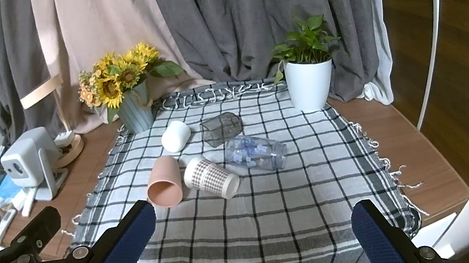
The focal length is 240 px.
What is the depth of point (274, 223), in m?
0.399
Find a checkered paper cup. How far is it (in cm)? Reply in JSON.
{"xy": [211, 176], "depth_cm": 44.5}
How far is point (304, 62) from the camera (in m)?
0.622
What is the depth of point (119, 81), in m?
0.552
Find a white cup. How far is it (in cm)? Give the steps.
Location: (176, 136)
Endpoints: (164, 131), (186, 144)
Size in pixels = √((186 - 164)² + (144 - 131)²) = 26 px
Real size ≈ 6.6 cm
Distance = focal length × real size / size in pixels = 240 × 6.6 / 26 = 60.9 cm
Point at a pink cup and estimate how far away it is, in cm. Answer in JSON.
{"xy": [166, 183], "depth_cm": 46.7}
